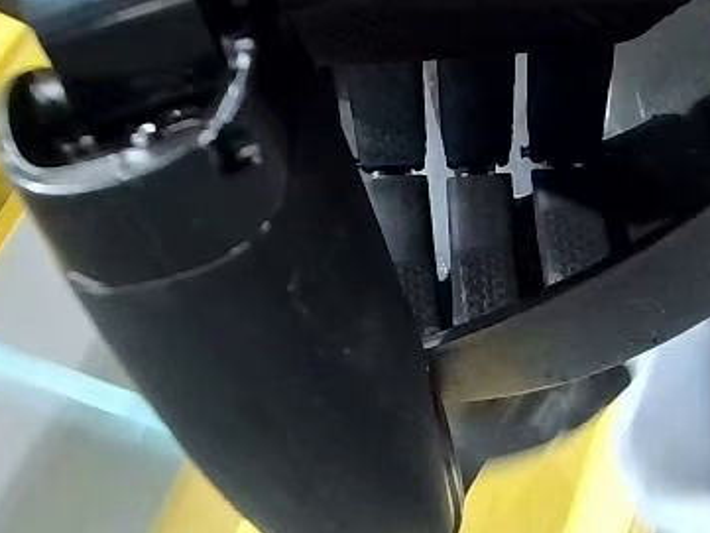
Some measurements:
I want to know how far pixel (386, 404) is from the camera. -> Seen from the camera, pixel (386, 404) lies at a depth of 76 mm.
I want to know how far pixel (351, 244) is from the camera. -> Seen from the camera, pixel (351, 244) lies at a depth of 67 mm.
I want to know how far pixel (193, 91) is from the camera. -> Seen from the camera, pixel (193, 91) lies at a depth of 58 mm.
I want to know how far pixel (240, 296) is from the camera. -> Seen from the camera, pixel (240, 296) lies at a depth of 62 mm.
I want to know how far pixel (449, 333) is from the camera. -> Seen from the camera, pixel (449, 333) lies at a depth of 102 mm.
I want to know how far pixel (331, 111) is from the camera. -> Seen from the camera, pixel (331, 111) lies at a depth of 67 mm.
